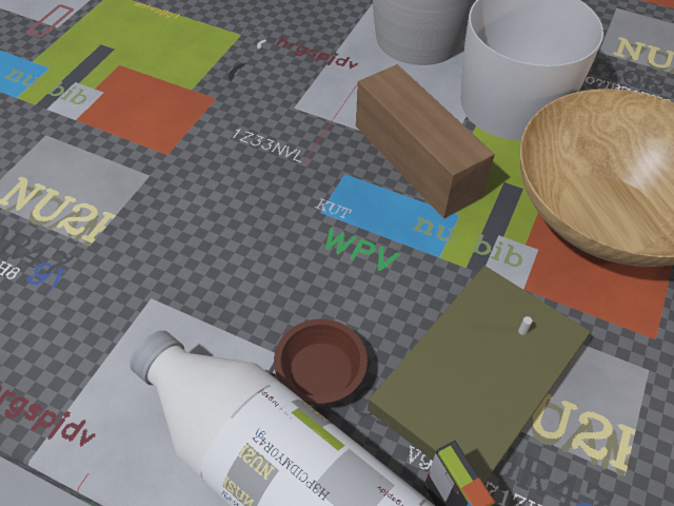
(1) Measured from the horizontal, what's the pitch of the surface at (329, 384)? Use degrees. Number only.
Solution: 0
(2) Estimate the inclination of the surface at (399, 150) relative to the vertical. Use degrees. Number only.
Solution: 0
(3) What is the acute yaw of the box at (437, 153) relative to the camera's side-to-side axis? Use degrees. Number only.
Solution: 57
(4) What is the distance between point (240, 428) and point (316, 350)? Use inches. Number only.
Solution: 4.1
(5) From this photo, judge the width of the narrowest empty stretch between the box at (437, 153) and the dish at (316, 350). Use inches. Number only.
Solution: 5.0
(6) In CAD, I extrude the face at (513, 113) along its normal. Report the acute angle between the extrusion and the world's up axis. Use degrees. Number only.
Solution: 84
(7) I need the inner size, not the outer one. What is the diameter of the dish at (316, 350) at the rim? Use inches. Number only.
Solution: 1.9
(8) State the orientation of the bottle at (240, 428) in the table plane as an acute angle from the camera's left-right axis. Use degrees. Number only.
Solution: 40
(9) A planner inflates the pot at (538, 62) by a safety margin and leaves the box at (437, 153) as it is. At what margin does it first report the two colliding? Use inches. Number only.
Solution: 1.7
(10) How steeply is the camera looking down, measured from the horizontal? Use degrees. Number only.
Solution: 54
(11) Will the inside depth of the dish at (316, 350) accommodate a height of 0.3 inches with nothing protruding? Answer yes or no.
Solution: yes
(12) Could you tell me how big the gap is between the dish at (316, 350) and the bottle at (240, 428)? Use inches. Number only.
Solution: 0.3
